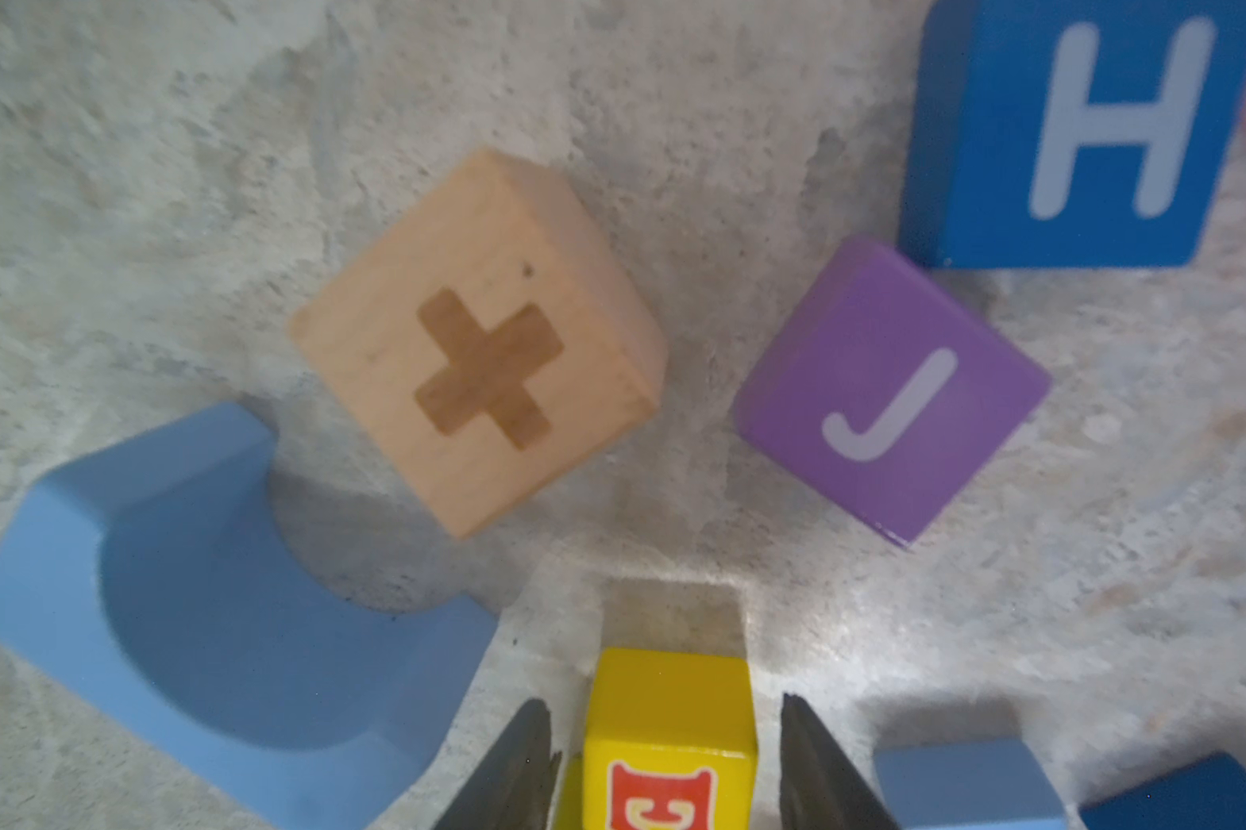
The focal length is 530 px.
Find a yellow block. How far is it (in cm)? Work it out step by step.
Pixel: (672, 747)
Edges: (583, 750), (755, 765)
Span in the image = √((755 - 583)² + (765 - 750)²) = 173 px
Actual span ≈ 2.7 cm
Distance = focal length × actual span / span in the image = 530 × 2.7 / 173 = 8.3 cm
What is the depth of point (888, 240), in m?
0.08
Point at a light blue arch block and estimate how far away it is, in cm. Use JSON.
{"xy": [148, 589], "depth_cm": 7.4}
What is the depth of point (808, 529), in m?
0.09
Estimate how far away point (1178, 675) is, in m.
0.10
